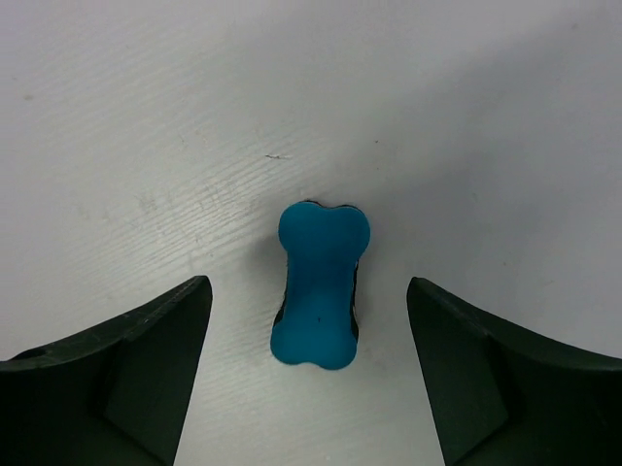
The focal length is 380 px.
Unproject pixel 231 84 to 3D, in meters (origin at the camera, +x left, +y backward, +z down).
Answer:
(0.036, -0.179, -0.069)

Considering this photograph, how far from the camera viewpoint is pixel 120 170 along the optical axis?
0.616 feet

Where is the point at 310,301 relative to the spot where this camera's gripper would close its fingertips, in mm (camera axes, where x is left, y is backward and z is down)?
(-4, -16, 11)

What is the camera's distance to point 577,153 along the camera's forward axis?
17.1cm

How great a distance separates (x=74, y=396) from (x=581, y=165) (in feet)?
0.671

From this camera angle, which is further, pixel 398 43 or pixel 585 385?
pixel 398 43

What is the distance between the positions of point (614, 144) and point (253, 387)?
207 mm

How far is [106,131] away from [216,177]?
5.9 cm

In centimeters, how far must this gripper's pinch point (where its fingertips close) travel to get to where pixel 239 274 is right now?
5.1

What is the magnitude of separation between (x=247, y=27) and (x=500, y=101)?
0.120 metres

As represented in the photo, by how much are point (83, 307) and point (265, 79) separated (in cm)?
14.9

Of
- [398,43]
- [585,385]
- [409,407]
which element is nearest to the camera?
[585,385]

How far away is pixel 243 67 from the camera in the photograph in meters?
0.177

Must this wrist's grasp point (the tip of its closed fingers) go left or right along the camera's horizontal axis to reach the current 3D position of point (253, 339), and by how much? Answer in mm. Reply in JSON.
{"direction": "left", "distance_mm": 25}

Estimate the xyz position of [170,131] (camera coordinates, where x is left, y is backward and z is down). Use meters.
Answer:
(0.067, -0.183, -0.048)

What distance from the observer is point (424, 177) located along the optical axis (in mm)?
178

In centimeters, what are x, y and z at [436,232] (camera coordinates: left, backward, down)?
(-6.0, -18.0, 0.0)

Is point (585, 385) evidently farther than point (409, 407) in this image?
No

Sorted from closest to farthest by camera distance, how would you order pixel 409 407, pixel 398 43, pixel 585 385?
1. pixel 585 385
2. pixel 398 43
3. pixel 409 407

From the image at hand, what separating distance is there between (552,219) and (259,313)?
0.479 ft

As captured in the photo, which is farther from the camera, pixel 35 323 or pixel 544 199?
pixel 35 323

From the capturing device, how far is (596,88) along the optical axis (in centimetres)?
16.7

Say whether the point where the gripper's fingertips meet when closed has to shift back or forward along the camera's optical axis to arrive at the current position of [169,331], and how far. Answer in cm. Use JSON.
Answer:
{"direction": "back", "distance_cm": 4.2}

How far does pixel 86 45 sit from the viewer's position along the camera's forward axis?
18.1cm

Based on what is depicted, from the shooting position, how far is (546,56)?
6.59 inches

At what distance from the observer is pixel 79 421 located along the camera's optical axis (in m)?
0.067

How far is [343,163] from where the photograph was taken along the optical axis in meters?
0.180
